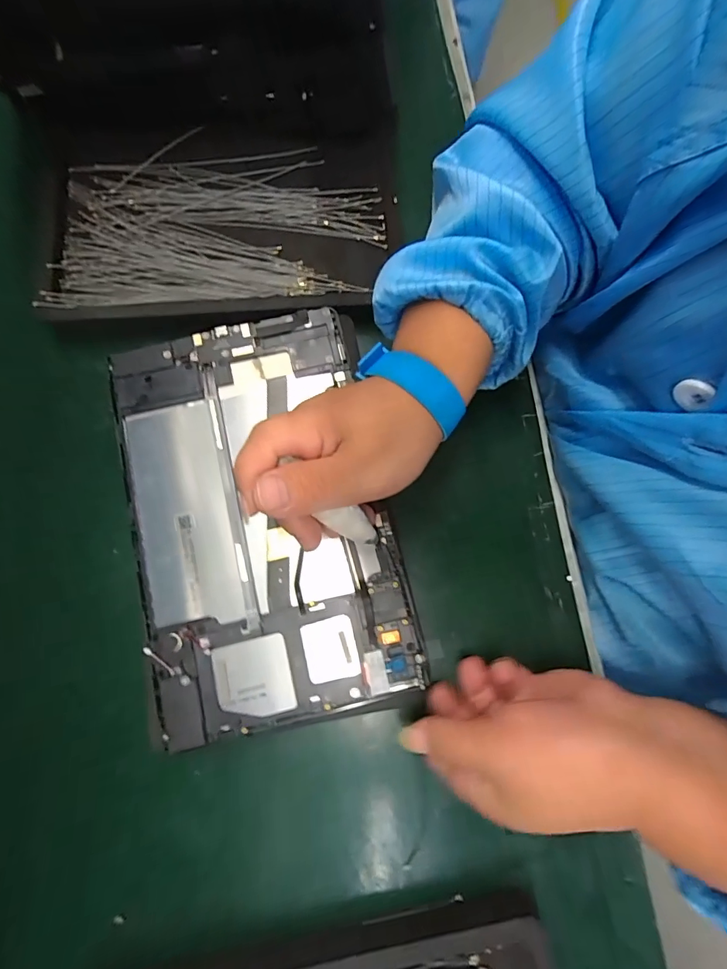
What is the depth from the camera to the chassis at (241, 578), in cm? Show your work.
Edge pixels: (209, 331), (296, 725)
Real size across the line of sight ≈ 24.1 cm
Size in pixels = √((296 - 209)² + (725 - 331)²) = 403 px
Focal length ≈ 440 px
Distance from the camera = focal length × real size / size in pixels = 440 × 24.1 / 403 = 26.3 cm
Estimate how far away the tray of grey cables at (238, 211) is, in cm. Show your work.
Edge pixels: (43, 228), (399, 216)
Real size across the line of sight ≈ 24.9 cm
Size in pixels = √((399 - 43)² + (228 - 216)²) = 356 px
Distance from the camera = focal length × real size / size in pixels = 440 × 24.9 / 356 = 30.8 cm
